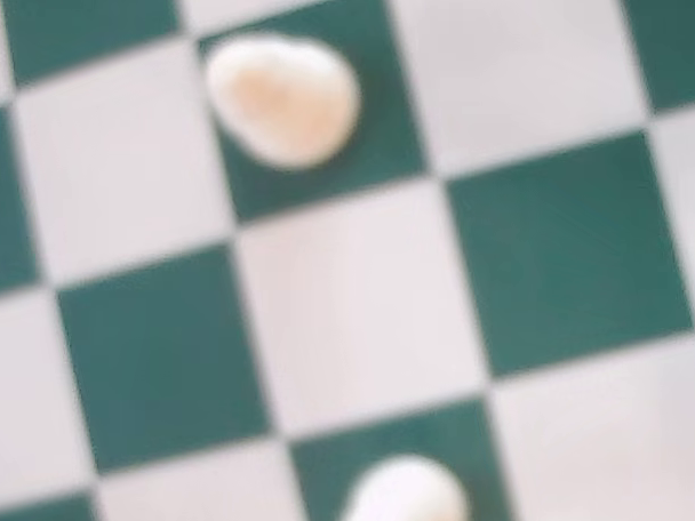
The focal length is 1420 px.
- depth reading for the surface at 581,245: 0.238 m.
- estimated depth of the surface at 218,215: 0.252 m.
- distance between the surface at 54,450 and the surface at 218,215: 0.054 m.
